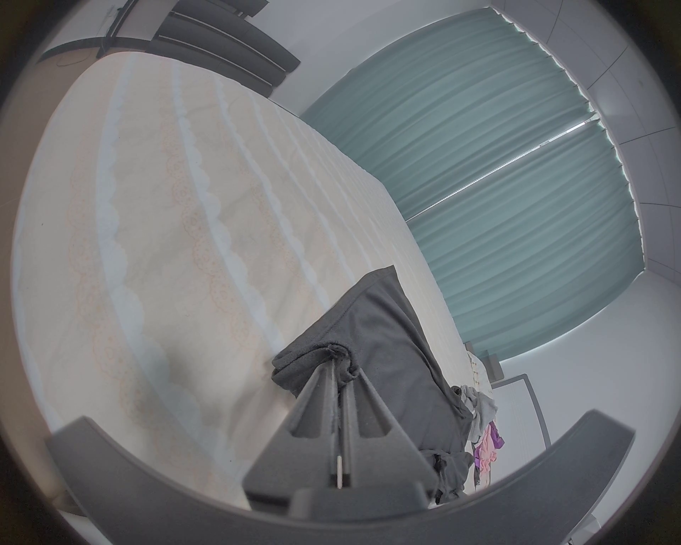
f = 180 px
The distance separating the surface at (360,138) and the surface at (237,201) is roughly 183.3 cm.
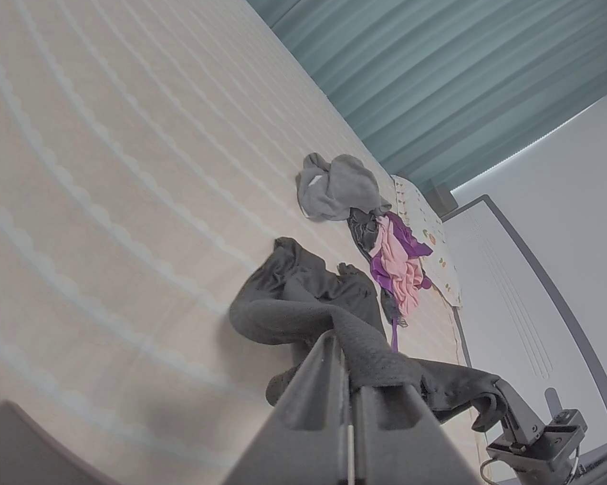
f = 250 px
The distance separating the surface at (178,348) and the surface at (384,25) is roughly 173.2 cm.
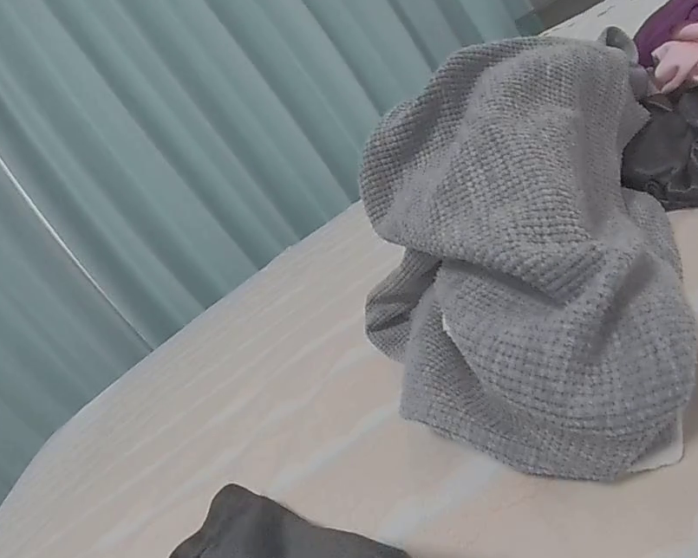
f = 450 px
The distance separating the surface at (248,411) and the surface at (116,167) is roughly 121.8 cm.
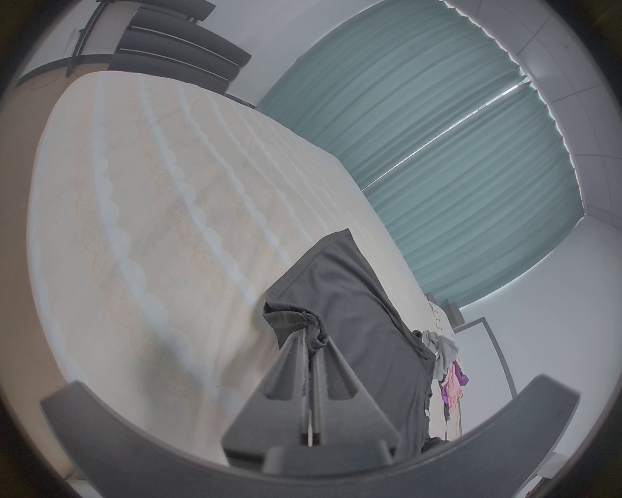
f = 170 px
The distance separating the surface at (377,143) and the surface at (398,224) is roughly 79.2 cm.
